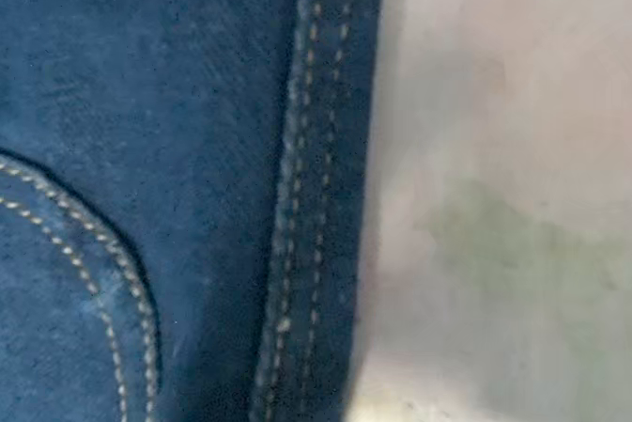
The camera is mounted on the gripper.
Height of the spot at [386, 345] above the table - 0 mm.
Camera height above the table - 109 mm.
